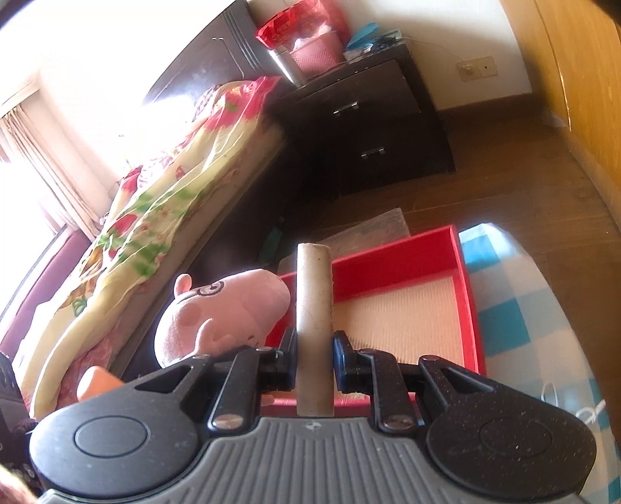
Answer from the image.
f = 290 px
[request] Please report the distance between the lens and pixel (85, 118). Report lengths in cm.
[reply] 175 centimeters.
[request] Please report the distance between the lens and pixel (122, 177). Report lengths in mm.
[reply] 2135 millimeters.
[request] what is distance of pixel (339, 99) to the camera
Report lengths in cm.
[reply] 83 centimeters.
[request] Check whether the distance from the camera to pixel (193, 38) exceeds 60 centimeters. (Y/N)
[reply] Y.
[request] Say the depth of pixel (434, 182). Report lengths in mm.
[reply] 903 millimeters.
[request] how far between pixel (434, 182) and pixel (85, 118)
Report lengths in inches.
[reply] 113 inches.
